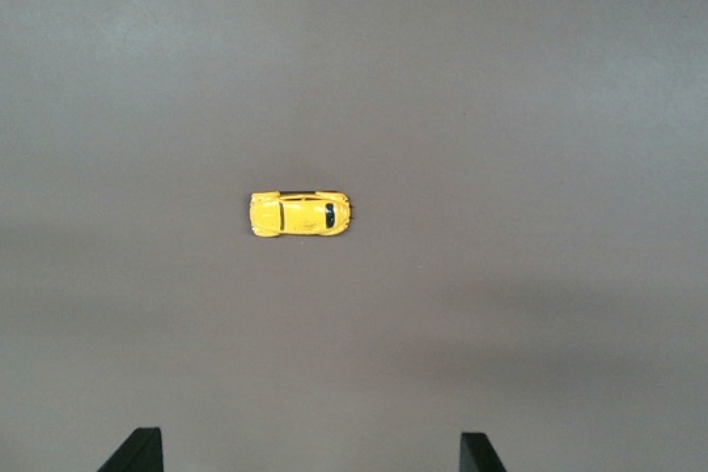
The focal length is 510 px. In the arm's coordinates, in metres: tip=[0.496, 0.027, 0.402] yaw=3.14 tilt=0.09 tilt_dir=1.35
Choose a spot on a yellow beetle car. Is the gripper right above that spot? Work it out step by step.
Yellow beetle car: at (321, 213)
Where the gripper would land: (342, 236)
Offset right in the picture ≈ -0.021 m
Offset up in the picture ≈ 0.030 m
Picture right, in the arm's axes = (cos(yaw), sin(yaw)) = (cos(3.14), sin(3.14)) = (-1.000, 0.002)
Picture up, in the arm's axes = (-sin(yaw), cos(yaw)) = (-0.002, -1.000)
Move = offset right × picture right + offset up × picture up = -0.021 × (-1.000, 0.002) + 0.030 × (-0.002, -1.000) = (0.021, -0.030) m
New position = tip + move = (0.496, 0.027) + (0.021, -0.030) = (0.517, -0.003) m
Distance to move = √(0.021² + (-0.030)²) = 0.037 m
Lined up (within 0.02 m)? 0.037 ≥ 0.02, so no
